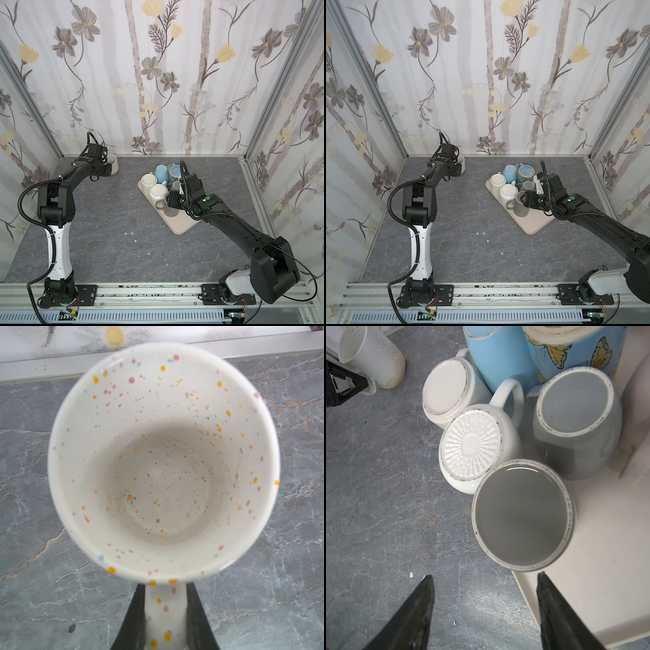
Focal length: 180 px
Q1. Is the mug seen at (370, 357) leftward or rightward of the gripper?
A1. Left

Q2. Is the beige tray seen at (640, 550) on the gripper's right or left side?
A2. Right

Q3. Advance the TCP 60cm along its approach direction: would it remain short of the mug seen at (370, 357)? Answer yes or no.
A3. No

